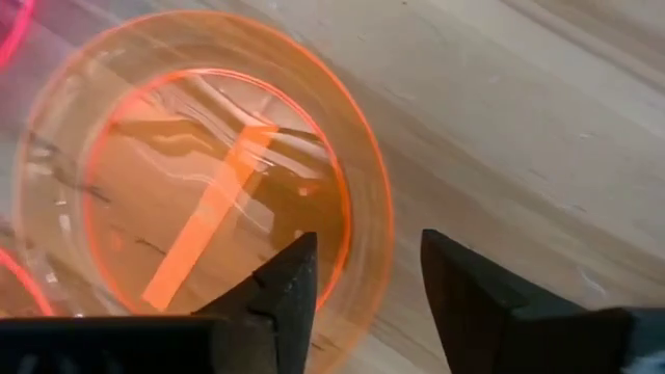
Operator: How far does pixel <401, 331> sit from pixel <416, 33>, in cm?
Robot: 11.5 centimeters
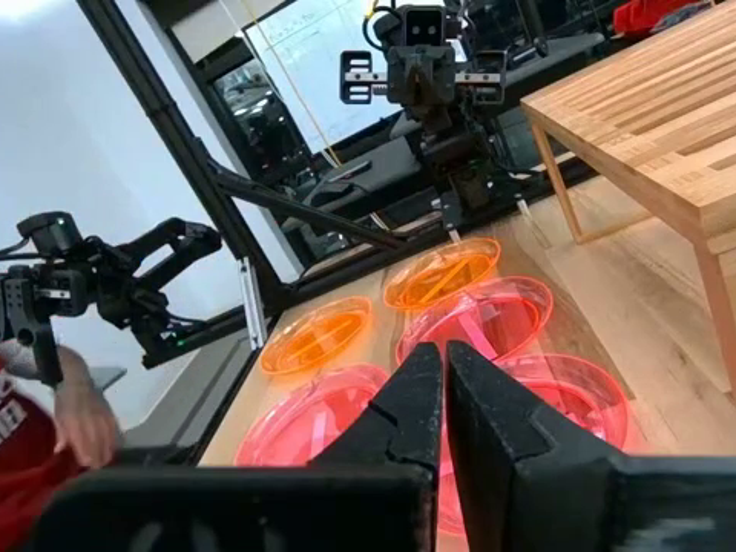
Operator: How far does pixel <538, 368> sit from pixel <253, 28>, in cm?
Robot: 333.1 centimeters
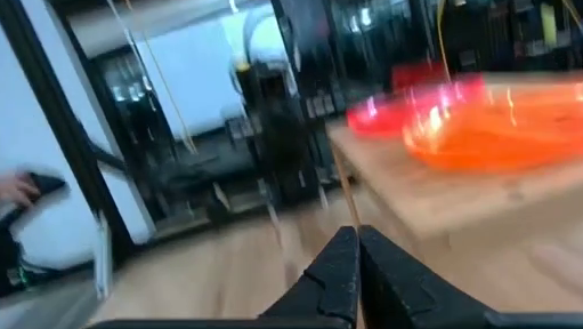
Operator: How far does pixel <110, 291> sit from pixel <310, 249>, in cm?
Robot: 36.9 centimeters
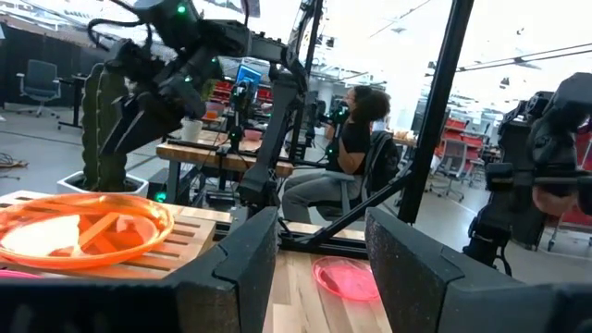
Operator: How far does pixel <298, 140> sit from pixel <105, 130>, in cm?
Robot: 181.6 centimeters
